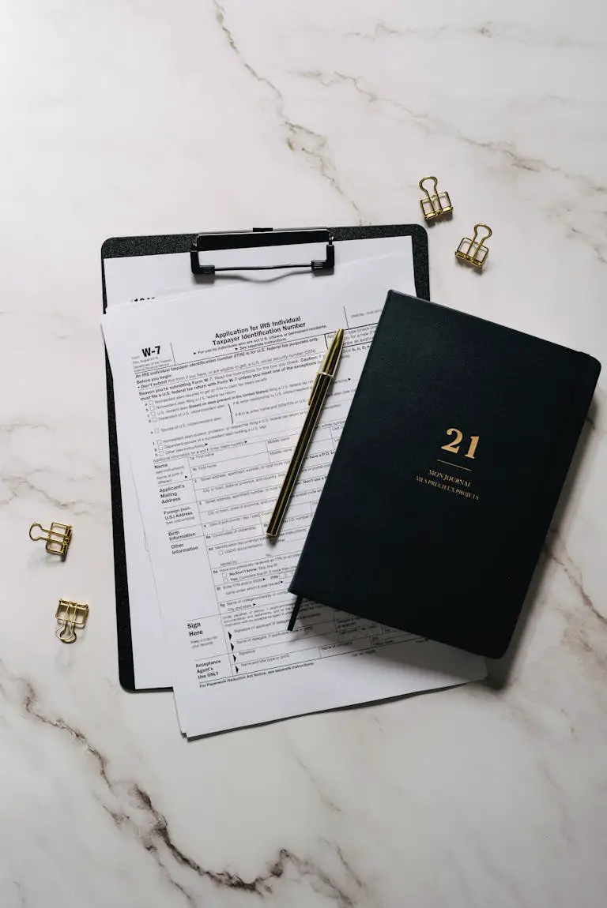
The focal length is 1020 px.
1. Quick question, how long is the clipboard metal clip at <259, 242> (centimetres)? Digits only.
9.4
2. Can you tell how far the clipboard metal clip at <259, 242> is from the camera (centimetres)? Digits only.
66.8
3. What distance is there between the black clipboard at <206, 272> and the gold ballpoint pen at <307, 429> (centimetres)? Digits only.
12.4
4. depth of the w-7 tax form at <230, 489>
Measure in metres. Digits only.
0.670
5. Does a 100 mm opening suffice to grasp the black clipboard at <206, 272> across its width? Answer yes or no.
No
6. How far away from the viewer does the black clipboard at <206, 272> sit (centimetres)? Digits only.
67.2
